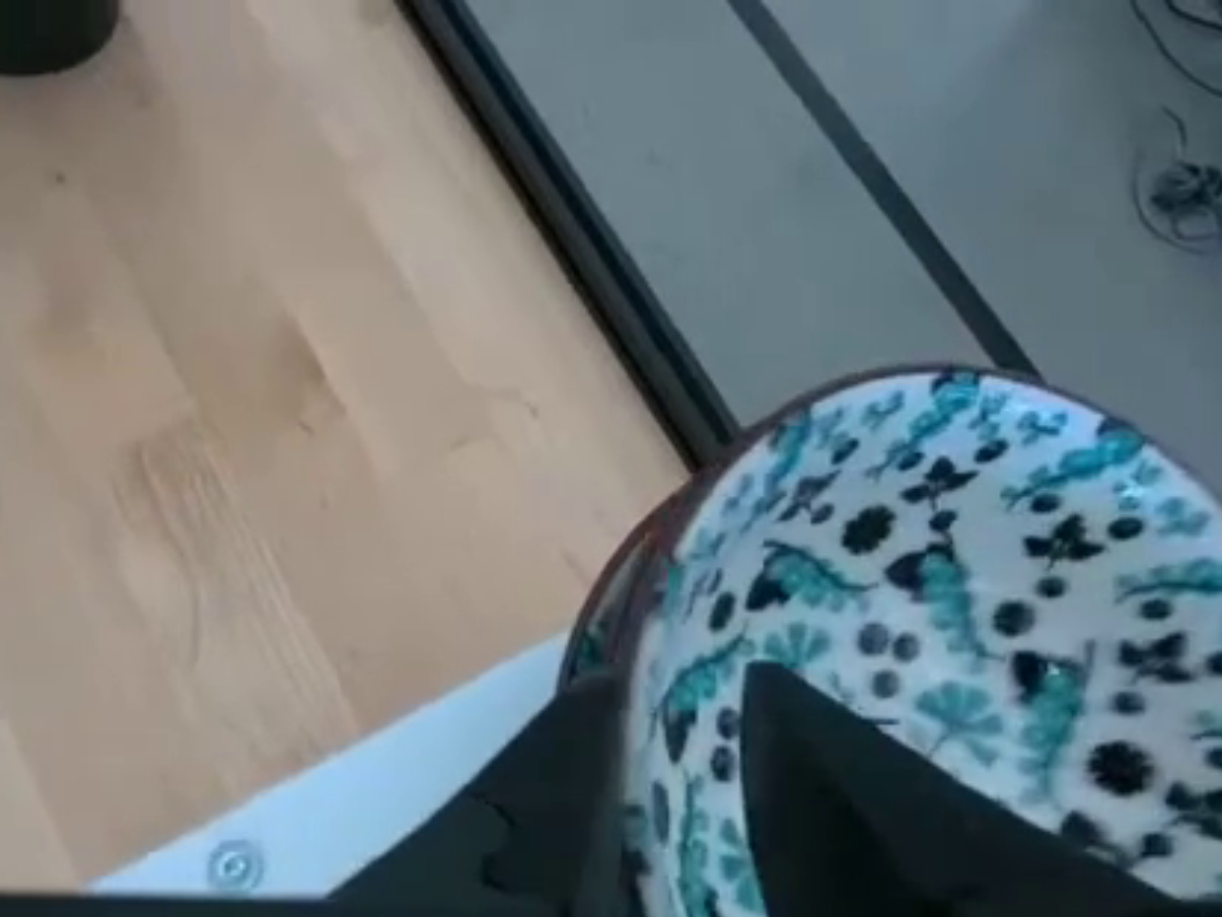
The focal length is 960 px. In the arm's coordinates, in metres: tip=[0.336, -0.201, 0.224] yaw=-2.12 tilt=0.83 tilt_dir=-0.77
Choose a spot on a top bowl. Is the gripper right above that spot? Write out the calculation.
Top bowl: pixel (1019, 619)
Spot straight below the gripper: (454, 885)
Offset right in the image ≈ 0.079 m
Offset up in the image ≈ 0.030 m
Image right, in the arm's axes = (cos(yaw), sin(yaw)) = (cos(-2.12), sin(-2.12)) = (-0.522, -0.853)
Image up, in the arm's axes = (-sin(yaw), cos(yaw)) = (0.853, -0.522)
Move = offset right × image right + offset up × image up = 0.079 × (-0.522, -0.853) + 0.030 × (0.853, -0.522) = (-0.016, -0.083) m
Target = tip + move = (0.336, -0.201) + (-0.016, -0.083) = (0.320, -0.284) m
Length of the move = √((-0.016)² + (-0.083)²) = 0.085 m
Lined up (within 0.02 m)? 0.085 ≥ 0.02, so no
